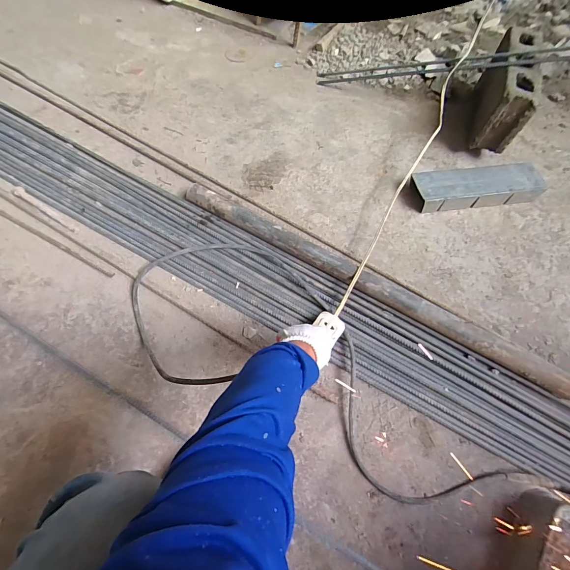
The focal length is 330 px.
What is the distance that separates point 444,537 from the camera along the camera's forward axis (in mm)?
542

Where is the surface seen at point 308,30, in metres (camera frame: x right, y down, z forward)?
(0.092, -0.986, 1.264)

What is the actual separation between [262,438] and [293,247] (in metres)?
0.546

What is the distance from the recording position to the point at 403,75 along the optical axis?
1138 mm

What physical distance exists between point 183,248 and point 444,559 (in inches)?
30.00

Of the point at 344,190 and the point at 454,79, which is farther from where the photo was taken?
the point at 454,79

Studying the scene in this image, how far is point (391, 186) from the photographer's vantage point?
2.992ft

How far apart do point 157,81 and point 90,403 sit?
102.6 centimetres

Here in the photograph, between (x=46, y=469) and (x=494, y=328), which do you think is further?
(x=494, y=328)

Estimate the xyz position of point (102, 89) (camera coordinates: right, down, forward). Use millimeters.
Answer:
(-591, -633, 1058)

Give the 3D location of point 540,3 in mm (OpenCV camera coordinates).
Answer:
(1070, -1180, 1370)

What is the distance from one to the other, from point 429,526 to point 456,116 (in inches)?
44.08

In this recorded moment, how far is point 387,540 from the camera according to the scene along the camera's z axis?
54.0cm

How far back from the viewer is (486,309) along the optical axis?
0.749 meters

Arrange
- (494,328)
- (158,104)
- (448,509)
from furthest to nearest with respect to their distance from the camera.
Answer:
(158,104) → (494,328) → (448,509)

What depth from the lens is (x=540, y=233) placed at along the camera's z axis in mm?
859

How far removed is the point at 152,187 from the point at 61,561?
2.705 feet

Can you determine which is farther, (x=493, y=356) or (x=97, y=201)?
(x=97, y=201)

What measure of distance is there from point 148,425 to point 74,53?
1305mm

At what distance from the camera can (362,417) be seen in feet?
2.064

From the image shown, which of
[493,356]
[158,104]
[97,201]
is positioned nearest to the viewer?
[493,356]

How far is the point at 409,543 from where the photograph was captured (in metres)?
0.538

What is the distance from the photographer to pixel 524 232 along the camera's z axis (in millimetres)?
860
